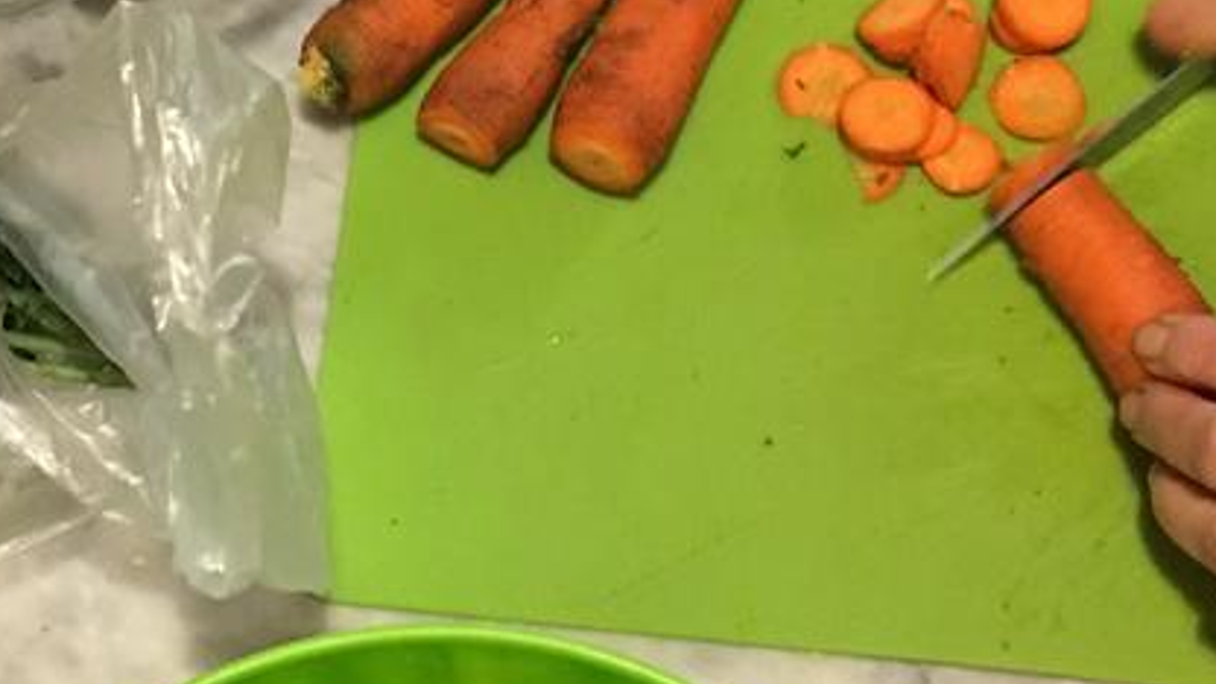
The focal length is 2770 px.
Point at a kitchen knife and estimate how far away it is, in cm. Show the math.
Position in the image: (1091, 153)
Endpoints: (928, 276), (1211, 62)
Size in pixels = √((1211 − 928)² + (276 − 62)²) = 355 px
Physical size ≈ 9.3 cm
Distance from the camera = focal length × physical size / size in pixels = 2770 × 9.3 / 355 = 72.6 cm
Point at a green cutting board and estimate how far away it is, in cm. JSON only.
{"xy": [755, 244], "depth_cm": 73.0}
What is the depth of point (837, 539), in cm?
69.4
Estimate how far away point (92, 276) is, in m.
0.646
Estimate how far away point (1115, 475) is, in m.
0.701
